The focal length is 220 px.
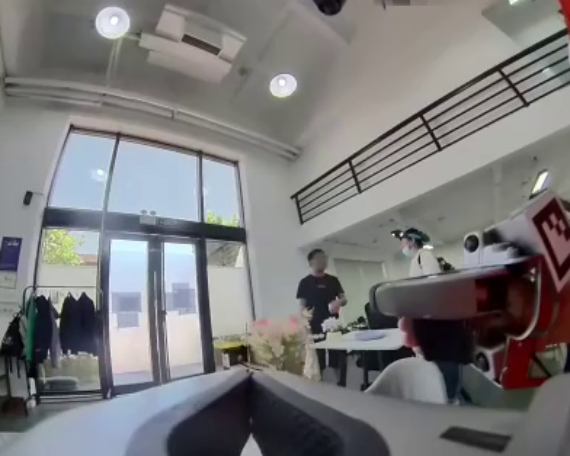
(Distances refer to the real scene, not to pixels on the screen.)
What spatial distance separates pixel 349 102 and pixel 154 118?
11.166ft

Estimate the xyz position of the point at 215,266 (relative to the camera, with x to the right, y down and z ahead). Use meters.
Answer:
(-1.059, 0.587, 3.249)

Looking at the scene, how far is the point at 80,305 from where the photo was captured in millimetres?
1732

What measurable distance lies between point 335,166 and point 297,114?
1649 mm

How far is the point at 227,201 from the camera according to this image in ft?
12.774

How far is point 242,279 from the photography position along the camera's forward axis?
136.50 inches

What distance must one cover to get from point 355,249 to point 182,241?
3.903 m

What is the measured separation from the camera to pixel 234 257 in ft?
11.605

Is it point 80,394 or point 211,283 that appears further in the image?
point 211,283

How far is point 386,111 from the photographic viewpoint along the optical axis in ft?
11.241

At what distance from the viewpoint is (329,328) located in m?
1.589

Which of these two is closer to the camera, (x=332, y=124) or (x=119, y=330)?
(x=119, y=330)

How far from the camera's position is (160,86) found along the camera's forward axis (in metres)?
3.256

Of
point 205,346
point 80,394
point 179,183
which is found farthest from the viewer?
point 179,183

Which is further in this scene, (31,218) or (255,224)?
(255,224)

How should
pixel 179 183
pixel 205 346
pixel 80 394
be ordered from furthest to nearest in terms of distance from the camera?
pixel 179 183 → pixel 205 346 → pixel 80 394

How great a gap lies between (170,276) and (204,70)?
3.228 m

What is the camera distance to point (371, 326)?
2227mm

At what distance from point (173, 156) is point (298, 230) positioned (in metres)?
2.743

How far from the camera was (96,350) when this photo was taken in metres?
1.667

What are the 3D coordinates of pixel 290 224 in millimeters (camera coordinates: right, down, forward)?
(103, -74, 4408)

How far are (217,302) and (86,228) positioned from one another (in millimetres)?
2169

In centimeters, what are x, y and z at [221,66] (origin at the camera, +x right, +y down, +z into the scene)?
(-83.5, -253.9, 300.8)
